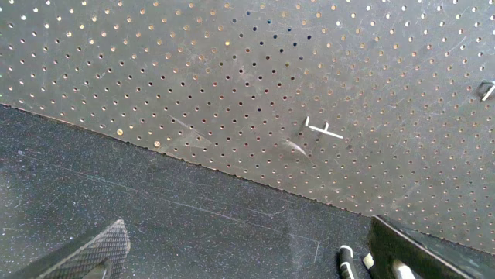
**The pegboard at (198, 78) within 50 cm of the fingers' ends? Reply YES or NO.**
YES.

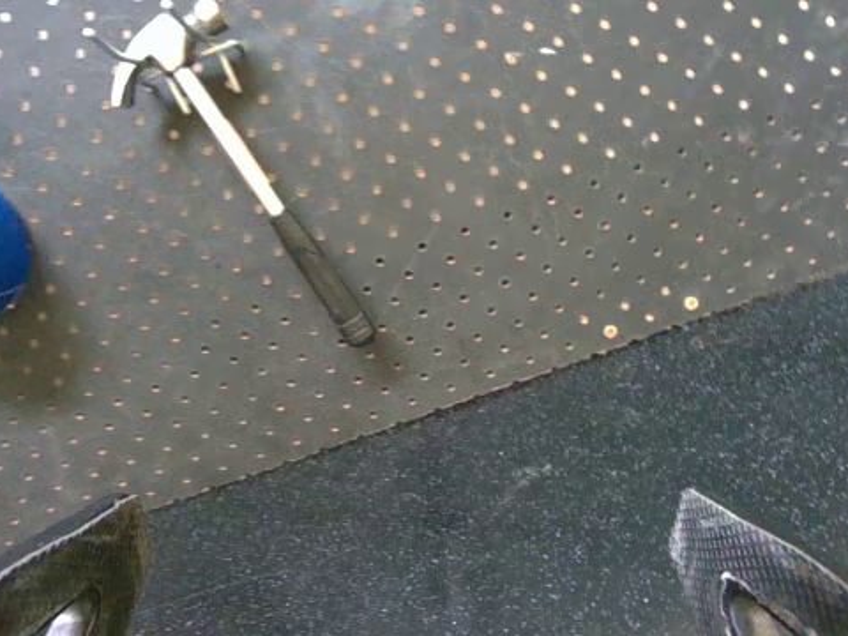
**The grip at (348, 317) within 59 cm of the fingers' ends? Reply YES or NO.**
YES.

